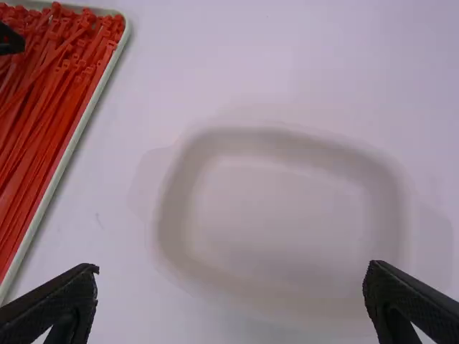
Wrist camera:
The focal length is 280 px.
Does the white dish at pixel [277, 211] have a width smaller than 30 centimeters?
yes
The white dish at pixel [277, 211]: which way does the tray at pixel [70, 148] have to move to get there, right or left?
right
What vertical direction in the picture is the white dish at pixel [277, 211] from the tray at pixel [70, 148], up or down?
down
